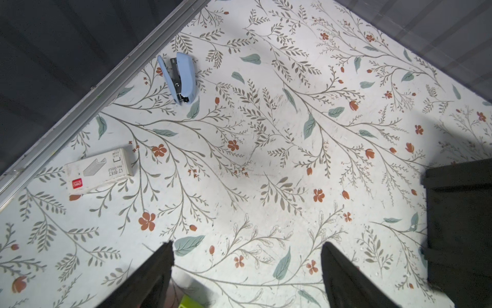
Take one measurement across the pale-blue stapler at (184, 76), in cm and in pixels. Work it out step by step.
True span ≈ 3.5 cm
Edge pixels: (166, 81), (195, 74)
Apparent span = √((195 - 166)² + (81 - 74)²) = 30 px
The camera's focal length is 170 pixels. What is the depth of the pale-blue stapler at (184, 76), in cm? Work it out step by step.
Depth = focal length · true span / apparent span = 170 · 3.5 / 30 = 19.8 cm
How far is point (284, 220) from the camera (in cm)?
21.1
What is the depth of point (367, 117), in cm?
26.9
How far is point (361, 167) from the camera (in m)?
0.246
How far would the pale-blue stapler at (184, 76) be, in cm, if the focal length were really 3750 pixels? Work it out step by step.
Depth = focal length · true span / apparent span = 3750 · 3.5 / 30 = 437.5 cm
